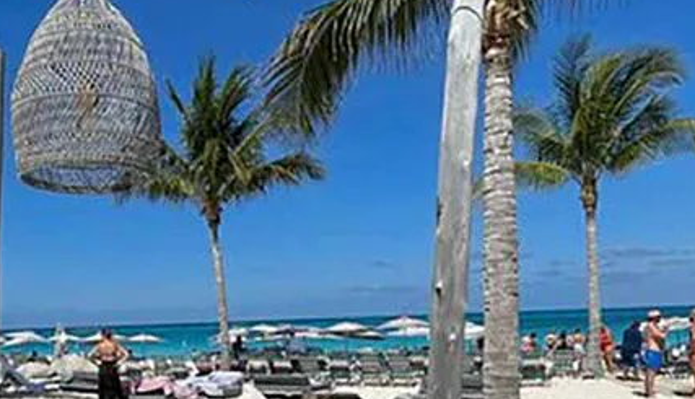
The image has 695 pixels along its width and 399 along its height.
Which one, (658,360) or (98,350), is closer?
(98,350)

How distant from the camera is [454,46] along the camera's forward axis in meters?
4.03

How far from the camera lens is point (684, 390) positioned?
16.7m

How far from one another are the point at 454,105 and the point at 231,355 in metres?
18.1

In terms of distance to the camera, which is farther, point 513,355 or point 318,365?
point 318,365

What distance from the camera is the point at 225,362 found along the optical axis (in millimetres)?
18370

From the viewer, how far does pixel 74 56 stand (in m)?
3.77

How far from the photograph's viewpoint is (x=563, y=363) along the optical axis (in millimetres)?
22237

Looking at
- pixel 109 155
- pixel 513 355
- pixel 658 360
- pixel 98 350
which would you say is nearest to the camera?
pixel 109 155

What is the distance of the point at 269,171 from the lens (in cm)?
2031

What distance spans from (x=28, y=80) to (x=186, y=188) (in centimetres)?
1618

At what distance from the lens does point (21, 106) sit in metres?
3.77

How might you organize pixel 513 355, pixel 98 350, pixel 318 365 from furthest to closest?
pixel 318 365 > pixel 98 350 > pixel 513 355

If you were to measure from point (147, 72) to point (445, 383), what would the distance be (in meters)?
2.12

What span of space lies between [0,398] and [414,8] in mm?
11610

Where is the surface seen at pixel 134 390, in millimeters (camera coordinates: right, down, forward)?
(-3733, 3331, 13300)

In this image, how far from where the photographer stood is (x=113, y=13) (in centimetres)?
397

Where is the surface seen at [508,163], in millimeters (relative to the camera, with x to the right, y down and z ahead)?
(1187, -244, 6560)

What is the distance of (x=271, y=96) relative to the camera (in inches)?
334

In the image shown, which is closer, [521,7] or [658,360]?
[521,7]

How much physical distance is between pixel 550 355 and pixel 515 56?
16850mm

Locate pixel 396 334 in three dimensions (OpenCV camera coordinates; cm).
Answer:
(162, 484, 2867)

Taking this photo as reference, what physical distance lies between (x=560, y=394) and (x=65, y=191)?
1324 cm
